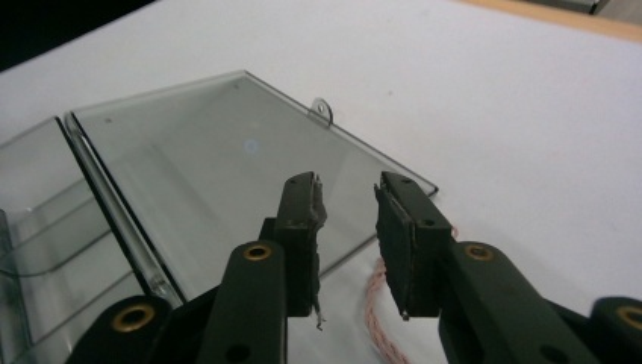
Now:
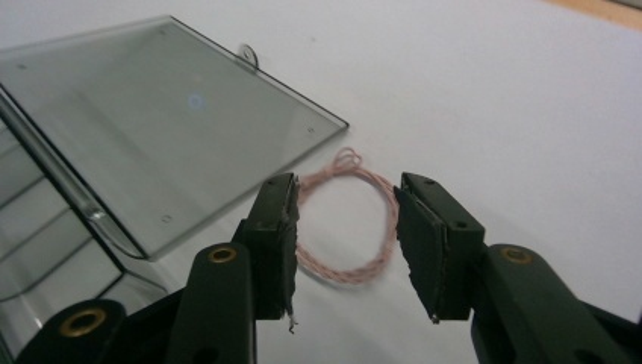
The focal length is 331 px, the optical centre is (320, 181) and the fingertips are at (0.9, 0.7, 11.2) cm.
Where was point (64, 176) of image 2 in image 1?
[130, 233]
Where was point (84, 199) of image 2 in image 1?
[150, 266]
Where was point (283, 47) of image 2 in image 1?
[359, 102]
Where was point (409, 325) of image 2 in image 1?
out of view
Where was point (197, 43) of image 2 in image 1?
[270, 96]
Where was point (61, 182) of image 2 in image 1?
[127, 241]
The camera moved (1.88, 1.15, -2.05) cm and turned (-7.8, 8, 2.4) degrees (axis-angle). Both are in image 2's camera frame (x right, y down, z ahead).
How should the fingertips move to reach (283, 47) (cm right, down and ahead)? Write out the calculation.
In image 1: (359, 102)
Lens distortion: small
Corrected for the turn = (359, 102) rotated by (7.8, -8, -2.4) degrees = (309, 52)
Disparity in x = 309 - 283 = 26 px
Pixels from centre = 309 - 320 = -11 px
Depth = (focal length * move right - pixels from centre * move ahead) / disparity = (331 * 1.88 - (-11) * (-2.05)) / 26 = (622.28 - 22.55) / 26 = 599.73 / 26 = 23.1 cm
Right of the camera = (x - centre x) * depth / focal length = (283 - 320) * 23.1 / 331 = -2.6 cm
Down from the camera = (y - centre y) * depth / focal length = (47 - 181) * 23.1 / 331 = -9.4 cm
Offset = (right, down, depth) - fingertips = (-2.6, -9.4, 23.1) - (0.9, 0.7, 11.2) = (-3.5, -10.1, 11.9) cm
Between the fingers? no
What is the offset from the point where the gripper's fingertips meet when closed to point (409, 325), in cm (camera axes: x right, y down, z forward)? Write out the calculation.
In image 1: out of view, so can't triangulate
Depth by eye ≈ 13.9 cm
Right of the camera = (x - centre x) * depth / focal length = (409 - 320) * 13.9 / 331 = 3.7 cm
Down from the camera = (y - centre y) * depth / focal length = (325 - 181) * 13.9 / 331 = 6.0 cm
Offset = (right, down, depth) - fingertips = (3.7, 6.0, 13.9) - (0.9, 0.7, 11.2) = (2.8, 5.3, 2.7) cm
Between the fingers? no
